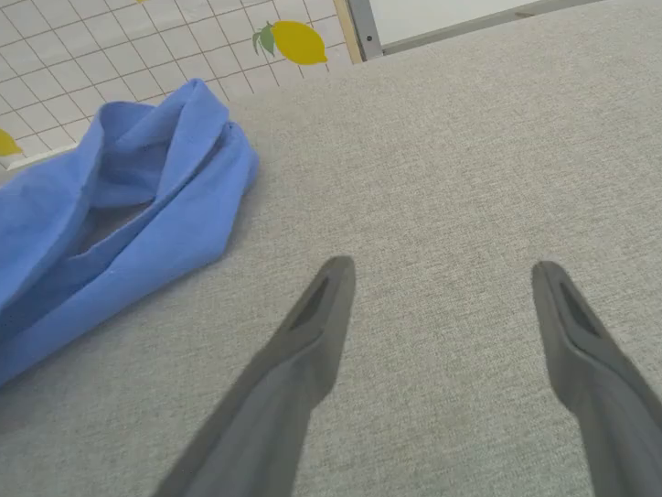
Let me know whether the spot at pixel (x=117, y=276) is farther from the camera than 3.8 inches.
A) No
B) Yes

B) Yes

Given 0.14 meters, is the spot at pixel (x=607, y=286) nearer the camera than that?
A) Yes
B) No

B) No

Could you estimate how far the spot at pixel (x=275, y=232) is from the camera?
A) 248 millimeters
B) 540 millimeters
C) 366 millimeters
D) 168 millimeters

A) 248 millimeters

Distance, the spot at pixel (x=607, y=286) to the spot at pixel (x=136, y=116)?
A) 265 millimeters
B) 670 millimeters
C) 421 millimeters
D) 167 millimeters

A) 265 millimeters

